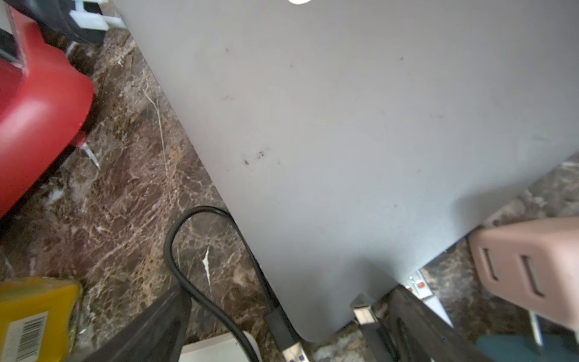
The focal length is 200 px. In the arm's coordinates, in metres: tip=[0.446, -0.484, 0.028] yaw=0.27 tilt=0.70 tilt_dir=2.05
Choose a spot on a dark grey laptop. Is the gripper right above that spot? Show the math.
Dark grey laptop: at (360, 125)
Spot straight below the gripper: (287, 295)
Error right in the picture ≈ 0.038 m
Error up in the picture ≈ 0.076 m
Picture right, in the arm's axes = (cos(yaw), sin(yaw)) = (cos(0.27), sin(0.27)) = (0.964, 0.267)
Picture up, in the arm's axes = (-sin(yaw), cos(yaw)) = (-0.267, 0.964)
Move = error right × picture right + error up × picture up = 0.038 × (0.964, 0.267) + 0.076 × (-0.267, 0.964) = (0.016, 0.083) m
Goal = tip + move = (0.446, -0.484) + (0.016, 0.083) = (0.462, -0.401) m
Distance to move = √(0.016² + 0.083²) = 0.085 m
Lined up (within 0.02 m)? 0.085 ≥ 0.02, so no
